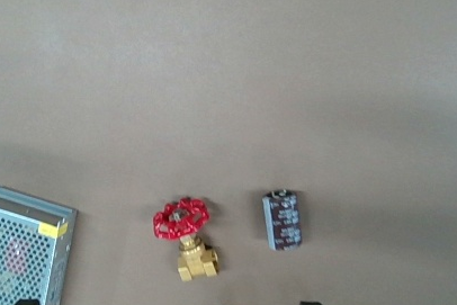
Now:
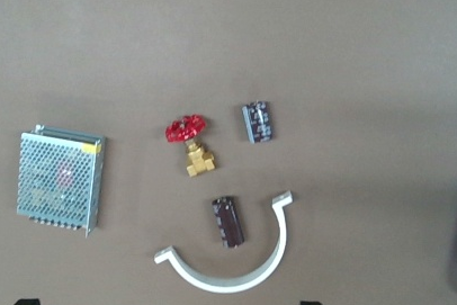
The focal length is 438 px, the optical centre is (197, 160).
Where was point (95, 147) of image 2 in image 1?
[56, 230]
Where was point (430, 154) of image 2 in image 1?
out of view
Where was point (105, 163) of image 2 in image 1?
[73, 243]
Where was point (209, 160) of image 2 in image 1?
[210, 263]
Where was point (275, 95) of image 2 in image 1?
[309, 183]
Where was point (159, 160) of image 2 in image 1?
[144, 249]
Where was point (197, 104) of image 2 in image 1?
[202, 182]
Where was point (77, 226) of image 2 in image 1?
out of view
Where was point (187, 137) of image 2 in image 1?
[182, 234]
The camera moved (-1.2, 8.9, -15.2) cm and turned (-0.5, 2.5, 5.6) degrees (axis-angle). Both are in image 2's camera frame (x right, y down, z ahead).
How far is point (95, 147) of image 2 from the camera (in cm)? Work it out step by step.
Same point in image 1: (56, 230)
Lens distortion: small
Corrected for the turn = (56, 230) rotated by (0.5, -2.5, -5.6) degrees = (42, 242)
Parallax in y = 242 − 147 = 95 px
Pixels from centre = 242 − 160 = 82 px
Depth = (focal length × move down − pixels from centre × move ahead) ÷ parallax = (438 × 8.9 − 82 × (-15.2)) ÷ 95 = (3898.2 − (-1246.4)) ÷ 95 = 5144.6 ÷ 95 = 54.2 cm
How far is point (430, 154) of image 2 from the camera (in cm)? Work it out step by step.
Same point in image 1: out of view, so can't triangulate
Depth by eye ≈ 53.8 cm
